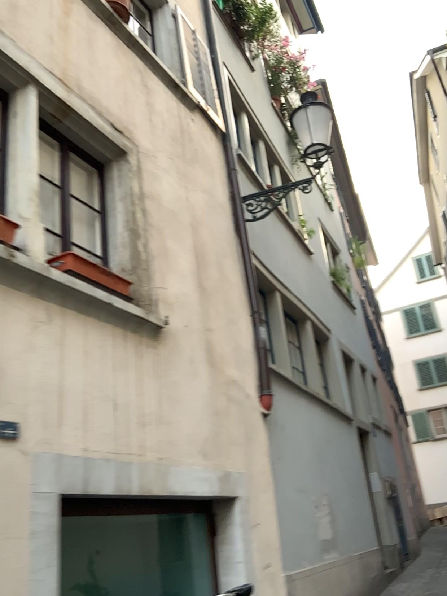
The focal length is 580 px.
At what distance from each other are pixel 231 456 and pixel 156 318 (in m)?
1.28

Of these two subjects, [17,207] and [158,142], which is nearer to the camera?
[17,207]

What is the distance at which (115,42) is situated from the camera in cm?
476

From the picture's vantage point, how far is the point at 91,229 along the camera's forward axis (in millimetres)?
4055

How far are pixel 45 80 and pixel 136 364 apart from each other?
72.5 inches

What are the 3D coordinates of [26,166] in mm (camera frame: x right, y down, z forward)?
(-1125, -746, 3338)

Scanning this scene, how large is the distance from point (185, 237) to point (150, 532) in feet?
7.50

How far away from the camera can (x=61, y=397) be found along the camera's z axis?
2.98 meters

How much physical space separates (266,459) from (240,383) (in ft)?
2.22

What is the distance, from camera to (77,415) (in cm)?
305

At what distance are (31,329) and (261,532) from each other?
245 cm

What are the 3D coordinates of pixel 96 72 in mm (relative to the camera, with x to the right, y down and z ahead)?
(-937, -1666, 4309)

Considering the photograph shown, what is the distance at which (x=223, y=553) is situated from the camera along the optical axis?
410 centimetres

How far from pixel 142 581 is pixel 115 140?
3.17m

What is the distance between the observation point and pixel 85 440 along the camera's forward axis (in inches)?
121

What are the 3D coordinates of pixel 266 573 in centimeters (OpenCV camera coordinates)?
(32, 200, 421)

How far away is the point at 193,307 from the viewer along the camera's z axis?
4.50 meters

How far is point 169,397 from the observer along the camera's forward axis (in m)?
3.85

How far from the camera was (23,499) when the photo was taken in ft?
8.48
